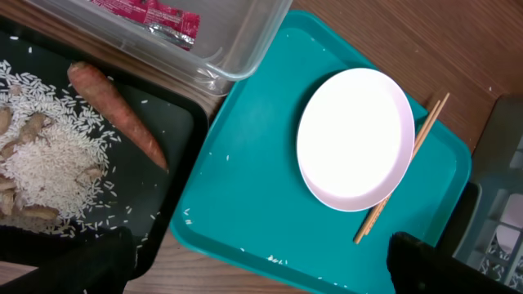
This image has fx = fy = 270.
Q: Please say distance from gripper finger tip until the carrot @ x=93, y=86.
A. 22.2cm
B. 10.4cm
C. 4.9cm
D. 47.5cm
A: A
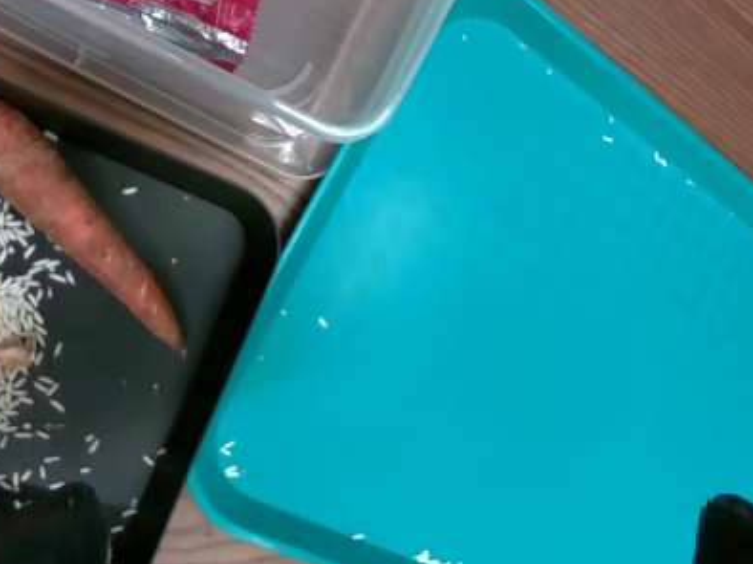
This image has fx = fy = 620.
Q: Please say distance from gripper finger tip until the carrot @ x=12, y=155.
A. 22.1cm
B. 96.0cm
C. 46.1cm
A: A
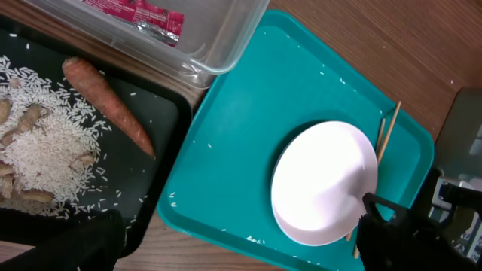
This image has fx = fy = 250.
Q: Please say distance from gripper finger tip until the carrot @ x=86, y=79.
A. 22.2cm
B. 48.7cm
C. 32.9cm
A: A
